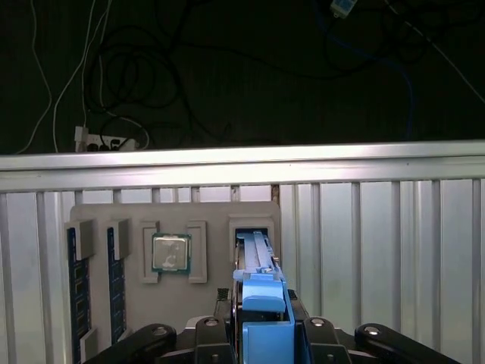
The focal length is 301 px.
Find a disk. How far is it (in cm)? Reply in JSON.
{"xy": [260, 284], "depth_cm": 13.3}
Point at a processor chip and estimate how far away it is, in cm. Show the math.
Location: (170, 252)
Edge pixels: (151, 252), (189, 252)
Apparent size = 189 - 151 = 38 px
True size ≈ 3.7 cm
Distance = focal length · true size / apparent size = 301 · 3.7 / 38 = 29.3 cm
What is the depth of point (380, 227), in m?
0.297
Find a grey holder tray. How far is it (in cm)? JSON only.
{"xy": [216, 212], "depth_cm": 29.2}
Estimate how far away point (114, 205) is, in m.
0.295
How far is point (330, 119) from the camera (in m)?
1.107
